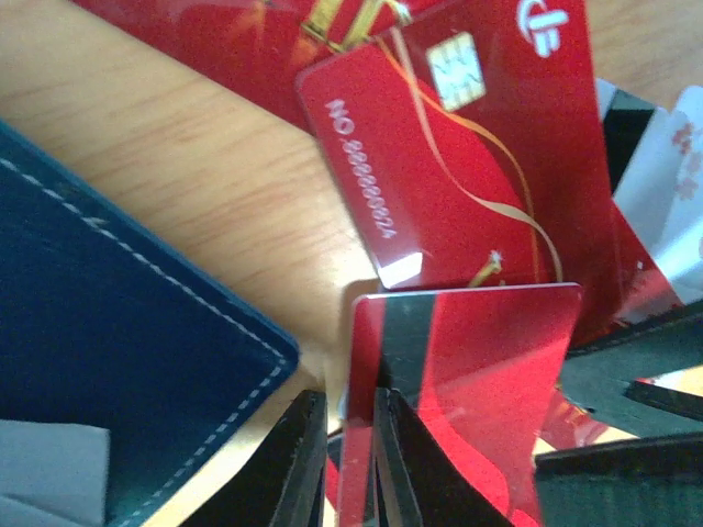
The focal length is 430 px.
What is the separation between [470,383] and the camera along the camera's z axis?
10.4cm

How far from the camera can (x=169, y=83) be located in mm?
65

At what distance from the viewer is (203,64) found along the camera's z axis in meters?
0.065

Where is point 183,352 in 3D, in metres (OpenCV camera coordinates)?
(-0.029, 0.017, 0.077)

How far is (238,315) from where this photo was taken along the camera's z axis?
0.253 ft

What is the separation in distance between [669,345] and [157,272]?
0.347 ft

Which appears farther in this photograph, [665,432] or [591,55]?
[665,432]

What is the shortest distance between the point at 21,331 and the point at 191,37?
0.053m

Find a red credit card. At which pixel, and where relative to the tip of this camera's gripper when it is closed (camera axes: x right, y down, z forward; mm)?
(483,363), offset (32, -9, 7)

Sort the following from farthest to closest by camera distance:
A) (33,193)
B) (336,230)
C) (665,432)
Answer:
(665,432)
(336,230)
(33,193)

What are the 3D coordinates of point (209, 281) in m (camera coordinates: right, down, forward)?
(-0.024, 0.004, 0.074)

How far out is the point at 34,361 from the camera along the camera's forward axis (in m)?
0.070

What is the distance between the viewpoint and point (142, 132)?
66mm

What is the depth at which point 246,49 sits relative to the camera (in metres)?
0.065

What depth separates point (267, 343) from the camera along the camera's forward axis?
0.264ft

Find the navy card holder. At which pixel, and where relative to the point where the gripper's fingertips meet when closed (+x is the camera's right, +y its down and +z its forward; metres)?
[111,331], offset (-0.040, -0.022, -0.024)

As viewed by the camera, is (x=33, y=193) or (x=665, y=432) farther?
(x=665, y=432)

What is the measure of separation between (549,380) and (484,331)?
2.8cm

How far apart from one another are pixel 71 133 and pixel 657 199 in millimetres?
120
